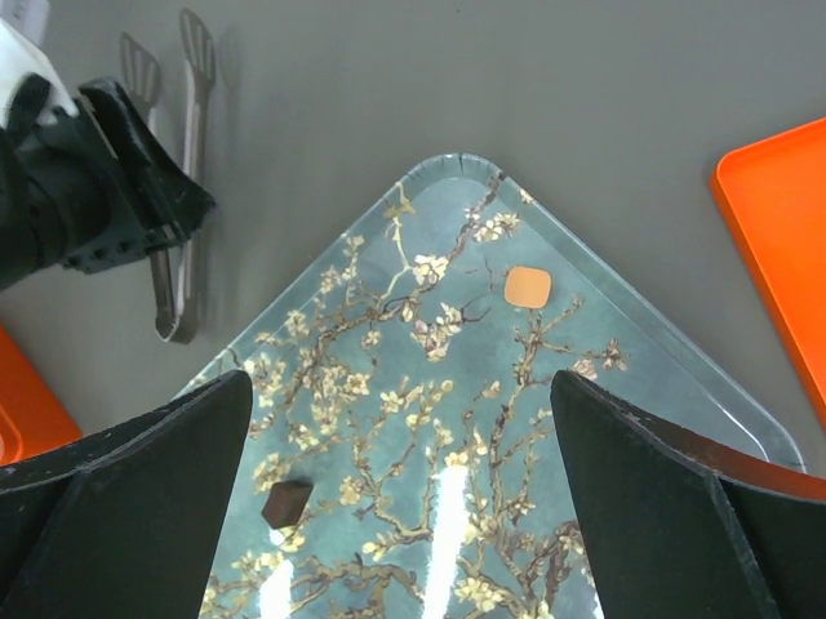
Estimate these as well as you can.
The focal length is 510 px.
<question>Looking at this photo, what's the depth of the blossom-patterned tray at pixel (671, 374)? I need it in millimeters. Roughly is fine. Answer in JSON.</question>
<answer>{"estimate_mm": 300}</answer>
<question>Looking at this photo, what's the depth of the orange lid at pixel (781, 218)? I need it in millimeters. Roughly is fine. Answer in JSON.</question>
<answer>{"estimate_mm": 303}</answer>
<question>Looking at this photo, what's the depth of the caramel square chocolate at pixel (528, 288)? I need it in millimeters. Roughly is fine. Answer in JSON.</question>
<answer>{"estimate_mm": 319}</answer>
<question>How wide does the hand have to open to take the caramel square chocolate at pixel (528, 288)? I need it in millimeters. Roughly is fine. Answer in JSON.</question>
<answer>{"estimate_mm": 28}</answer>
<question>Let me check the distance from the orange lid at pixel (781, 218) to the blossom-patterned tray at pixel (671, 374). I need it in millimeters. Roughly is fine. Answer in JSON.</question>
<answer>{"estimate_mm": 117}</answer>
